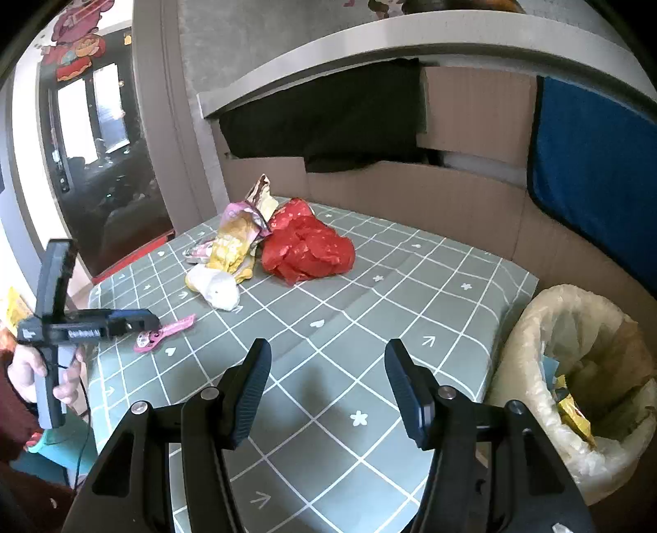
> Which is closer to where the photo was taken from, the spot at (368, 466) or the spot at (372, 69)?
The spot at (368, 466).
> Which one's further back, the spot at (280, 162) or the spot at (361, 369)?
The spot at (280, 162).
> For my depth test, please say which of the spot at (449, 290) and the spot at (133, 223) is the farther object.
The spot at (133, 223).
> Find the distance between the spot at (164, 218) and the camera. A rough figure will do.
Roughly 114 cm.
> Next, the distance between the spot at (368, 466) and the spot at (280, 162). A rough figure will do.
Roughly 61 cm.
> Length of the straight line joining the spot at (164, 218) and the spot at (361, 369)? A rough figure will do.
Roughly 136 cm.
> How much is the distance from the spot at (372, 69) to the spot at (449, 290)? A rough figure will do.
Roughly 34 cm.
